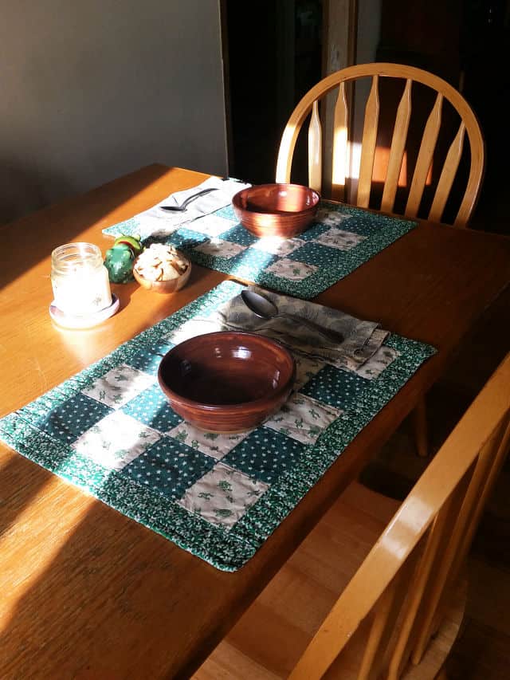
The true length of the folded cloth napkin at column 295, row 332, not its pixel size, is 0.26 m.
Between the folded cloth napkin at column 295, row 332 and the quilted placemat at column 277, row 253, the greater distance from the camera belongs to the quilted placemat.
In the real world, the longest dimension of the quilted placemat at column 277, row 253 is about 0.49 m.
